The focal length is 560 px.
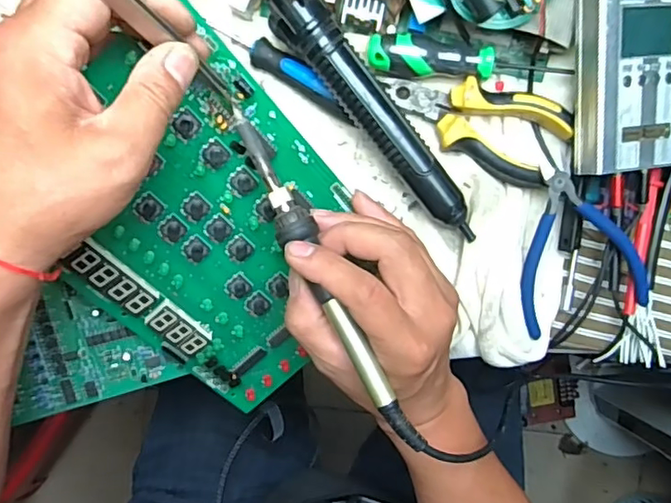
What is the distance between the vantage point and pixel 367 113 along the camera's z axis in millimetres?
352

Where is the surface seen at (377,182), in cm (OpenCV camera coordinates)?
(2.9, -4.5, 38.7)

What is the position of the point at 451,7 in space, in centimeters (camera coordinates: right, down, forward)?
(6.9, -14.3, 35.2)

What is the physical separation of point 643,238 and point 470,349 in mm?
138

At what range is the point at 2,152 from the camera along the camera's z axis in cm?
22.9

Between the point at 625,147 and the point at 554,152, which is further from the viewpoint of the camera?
the point at 554,152

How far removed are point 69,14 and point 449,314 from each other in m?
0.220

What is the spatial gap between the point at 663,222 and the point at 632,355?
97mm

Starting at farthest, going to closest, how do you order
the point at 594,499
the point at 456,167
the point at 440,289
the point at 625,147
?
the point at 594,499 > the point at 456,167 > the point at 625,147 > the point at 440,289

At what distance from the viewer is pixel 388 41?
14.55 inches

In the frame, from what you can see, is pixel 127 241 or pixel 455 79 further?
pixel 455 79

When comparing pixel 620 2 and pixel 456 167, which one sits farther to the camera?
pixel 456 167

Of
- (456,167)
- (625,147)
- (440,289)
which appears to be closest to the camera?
(440,289)

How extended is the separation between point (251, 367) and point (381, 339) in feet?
0.446

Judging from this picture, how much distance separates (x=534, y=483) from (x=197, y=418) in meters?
0.808

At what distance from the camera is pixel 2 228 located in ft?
0.771

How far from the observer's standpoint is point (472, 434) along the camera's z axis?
1.200 feet

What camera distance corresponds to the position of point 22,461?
0.890 metres

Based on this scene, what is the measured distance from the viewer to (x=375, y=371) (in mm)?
299

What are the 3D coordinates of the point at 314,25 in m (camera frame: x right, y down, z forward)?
(-0.012, -0.128, 0.344)

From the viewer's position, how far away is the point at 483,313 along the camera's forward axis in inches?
14.87

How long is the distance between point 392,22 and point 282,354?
0.750 ft

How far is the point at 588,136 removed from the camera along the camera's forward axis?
0.351m
